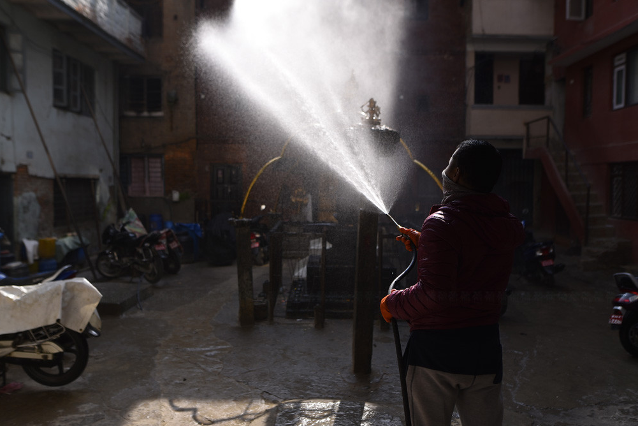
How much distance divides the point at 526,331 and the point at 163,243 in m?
6.91

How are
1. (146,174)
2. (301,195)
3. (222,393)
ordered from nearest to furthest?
(222,393)
(301,195)
(146,174)

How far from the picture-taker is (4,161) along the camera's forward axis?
401 inches

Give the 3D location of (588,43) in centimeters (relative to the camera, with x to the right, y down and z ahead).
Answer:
(685, -432, 1267)

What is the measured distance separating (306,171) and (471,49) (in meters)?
9.68

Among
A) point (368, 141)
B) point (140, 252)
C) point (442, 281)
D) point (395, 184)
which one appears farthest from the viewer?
point (395, 184)

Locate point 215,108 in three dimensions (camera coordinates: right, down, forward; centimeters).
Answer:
(-364, -369, 1688)

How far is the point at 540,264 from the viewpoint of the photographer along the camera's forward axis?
9.31m

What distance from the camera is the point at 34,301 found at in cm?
432

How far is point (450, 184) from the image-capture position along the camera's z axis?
2.33m

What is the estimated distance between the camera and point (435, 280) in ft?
7.05

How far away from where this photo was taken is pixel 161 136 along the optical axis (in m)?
17.0

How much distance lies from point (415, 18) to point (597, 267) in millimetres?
10247

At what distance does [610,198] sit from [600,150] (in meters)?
1.33

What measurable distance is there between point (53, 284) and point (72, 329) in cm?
46

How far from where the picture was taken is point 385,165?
8002 mm

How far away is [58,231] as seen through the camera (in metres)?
12.5

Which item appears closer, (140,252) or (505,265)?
(505,265)

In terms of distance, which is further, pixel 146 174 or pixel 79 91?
pixel 146 174

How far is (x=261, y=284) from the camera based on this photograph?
31.3 feet

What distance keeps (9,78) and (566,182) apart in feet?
45.5

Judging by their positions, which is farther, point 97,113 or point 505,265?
point 97,113

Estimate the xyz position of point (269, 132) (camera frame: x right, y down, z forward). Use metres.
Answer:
(-1.77, -2.82, 17.04)
